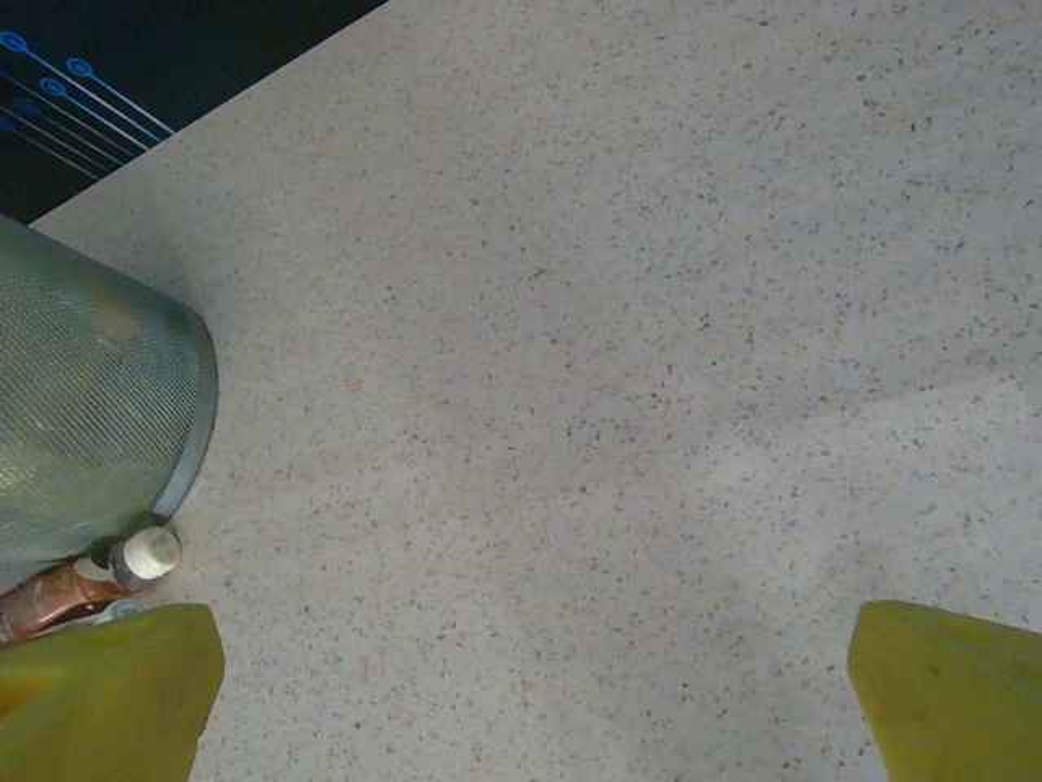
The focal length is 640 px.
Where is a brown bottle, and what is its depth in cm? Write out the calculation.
Position in the image: (74, 590)
Opposite edges: (76, 561), (96, 611)
Apparent size = √((96 − 76)² + (611 − 561)²) = 54 px
Real size ≈ 3.6 cm
Distance from the camera = focal length × real size / apparent size = 640 × 3.6 / 54 = 42.7 cm
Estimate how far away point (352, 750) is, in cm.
34.3
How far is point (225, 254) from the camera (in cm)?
50.6
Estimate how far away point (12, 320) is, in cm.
33.1
